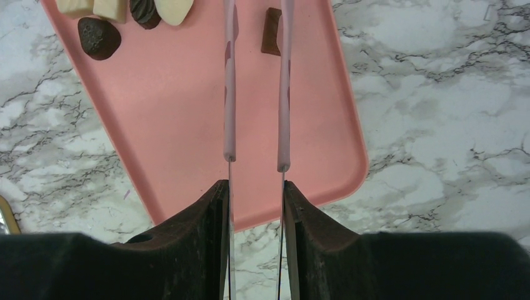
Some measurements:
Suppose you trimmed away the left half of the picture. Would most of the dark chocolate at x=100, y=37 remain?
no
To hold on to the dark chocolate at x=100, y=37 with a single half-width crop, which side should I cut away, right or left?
right
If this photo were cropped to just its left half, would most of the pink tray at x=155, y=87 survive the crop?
yes
